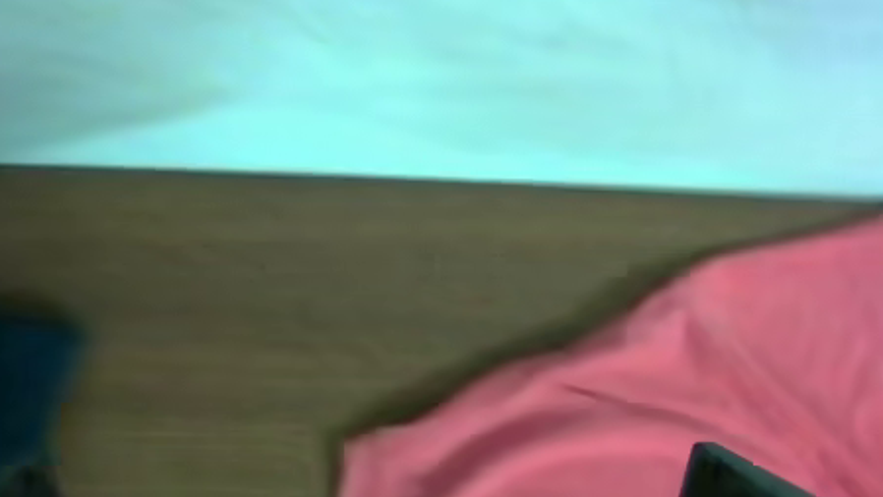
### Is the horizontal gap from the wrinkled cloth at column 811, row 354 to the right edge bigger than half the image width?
no

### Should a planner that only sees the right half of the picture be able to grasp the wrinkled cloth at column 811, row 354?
yes

